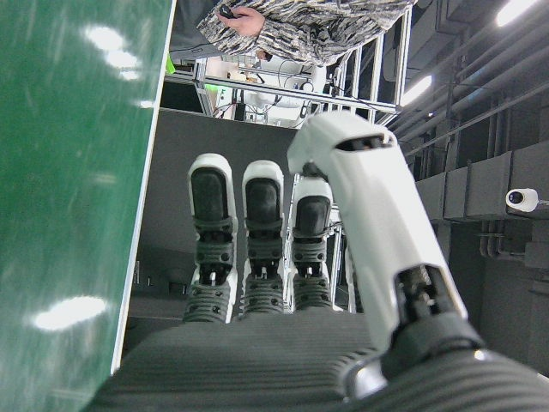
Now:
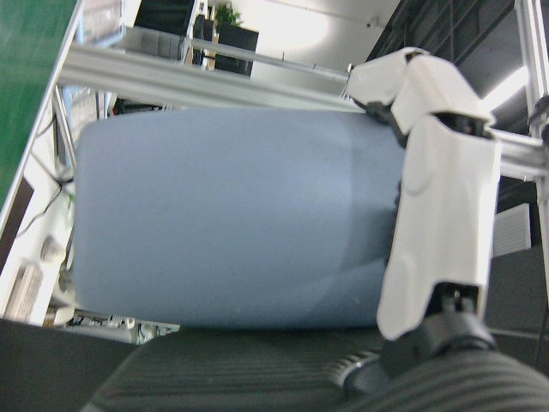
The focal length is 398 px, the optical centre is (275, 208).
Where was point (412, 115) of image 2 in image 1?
moved
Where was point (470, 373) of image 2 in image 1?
on the gripper
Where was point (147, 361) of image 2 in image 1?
on the gripper
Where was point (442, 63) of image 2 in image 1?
moved
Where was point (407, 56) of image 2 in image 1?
moved
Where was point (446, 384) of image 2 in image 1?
on the gripper
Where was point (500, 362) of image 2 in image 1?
on the gripper
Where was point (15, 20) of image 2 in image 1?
out of view
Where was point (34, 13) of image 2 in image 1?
out of view
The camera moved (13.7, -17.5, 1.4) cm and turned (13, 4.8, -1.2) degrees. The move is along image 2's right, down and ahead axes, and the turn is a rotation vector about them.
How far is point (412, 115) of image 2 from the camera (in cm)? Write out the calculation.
Same point in image 1: it moved, so can't triangulate
Depth ≈ 8.5 cm
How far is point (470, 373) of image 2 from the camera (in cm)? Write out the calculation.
Same point in image 1: it moves with the camera, so can't triangulate
Depth ≈ 6.1 cm
